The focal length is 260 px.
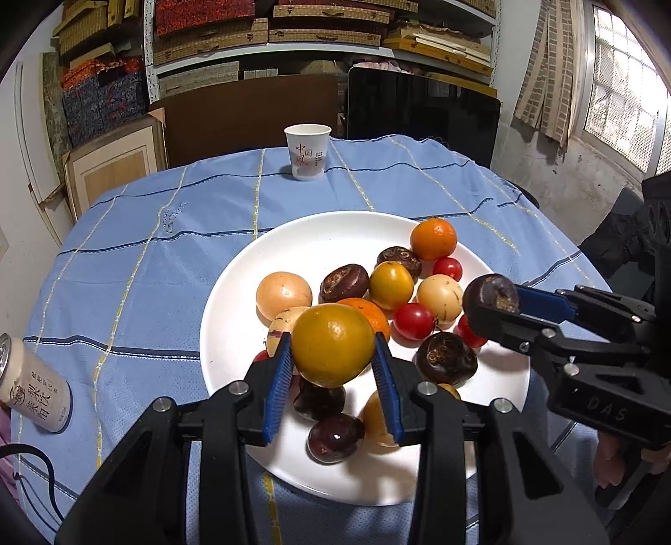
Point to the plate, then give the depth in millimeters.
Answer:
[234,294], 194 millimeters

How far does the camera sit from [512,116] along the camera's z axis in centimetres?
106.7

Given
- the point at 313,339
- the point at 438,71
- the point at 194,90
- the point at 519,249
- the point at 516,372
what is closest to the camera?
the point at 313,339

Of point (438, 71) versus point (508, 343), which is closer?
point (508, 343)

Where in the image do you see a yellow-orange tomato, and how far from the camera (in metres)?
[334, 349], 0.096 metres

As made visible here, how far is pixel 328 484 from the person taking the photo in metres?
0.102

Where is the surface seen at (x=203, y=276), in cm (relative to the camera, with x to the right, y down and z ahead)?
(-13.2, 0.0, 24.4)

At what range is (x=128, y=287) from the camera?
227 mm

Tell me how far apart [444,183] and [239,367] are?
0.443 m

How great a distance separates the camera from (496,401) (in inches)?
2.53

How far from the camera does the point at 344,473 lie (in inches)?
4.61

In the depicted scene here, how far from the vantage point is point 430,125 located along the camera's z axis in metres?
1.123

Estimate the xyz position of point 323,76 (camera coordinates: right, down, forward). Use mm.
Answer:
(-36, -925, 934)

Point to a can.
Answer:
(29, 386)

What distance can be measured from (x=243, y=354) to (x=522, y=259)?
1.153ft

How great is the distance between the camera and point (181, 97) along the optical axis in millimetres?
805

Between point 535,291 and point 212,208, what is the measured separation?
0.380 m

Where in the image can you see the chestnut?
[489, 294]

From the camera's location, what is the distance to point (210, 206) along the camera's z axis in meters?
0.339

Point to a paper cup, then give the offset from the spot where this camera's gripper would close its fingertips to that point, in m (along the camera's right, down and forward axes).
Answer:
[308, 151], offset (-0.036, -0.225, 0.228)

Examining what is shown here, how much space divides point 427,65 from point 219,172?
1334 millimetres

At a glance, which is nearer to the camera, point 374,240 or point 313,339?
point 313,339
